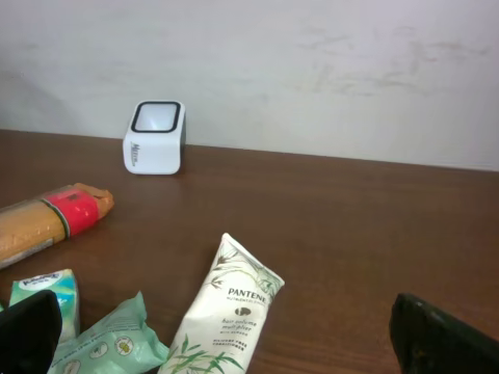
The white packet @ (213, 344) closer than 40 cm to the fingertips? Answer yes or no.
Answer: Yes
